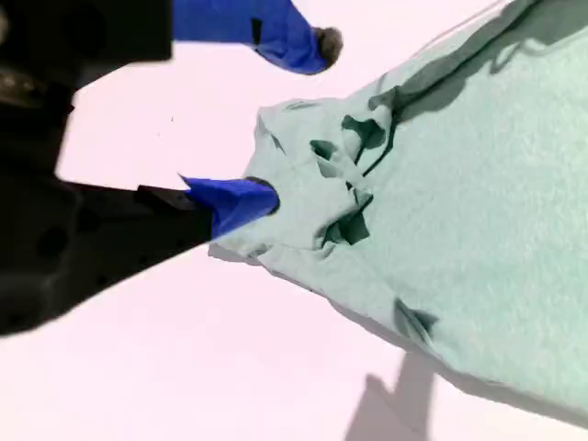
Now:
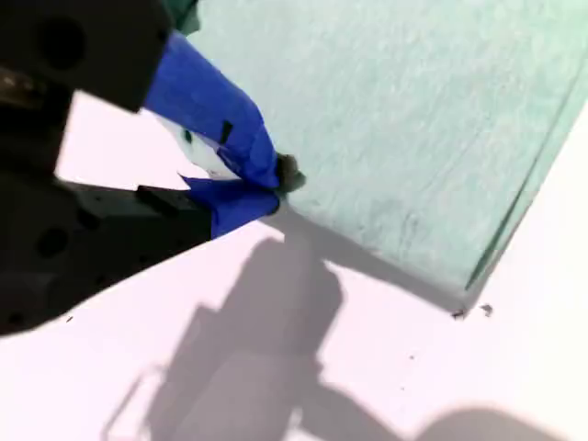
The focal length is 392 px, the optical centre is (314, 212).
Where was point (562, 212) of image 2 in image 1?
out of view
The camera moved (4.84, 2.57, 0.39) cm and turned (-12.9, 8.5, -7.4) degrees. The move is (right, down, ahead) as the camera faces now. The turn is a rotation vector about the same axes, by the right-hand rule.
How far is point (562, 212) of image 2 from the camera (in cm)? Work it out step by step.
Same point in image 1: out of view, so can't triangulate
Estimated depth ≈ 11.8 cm
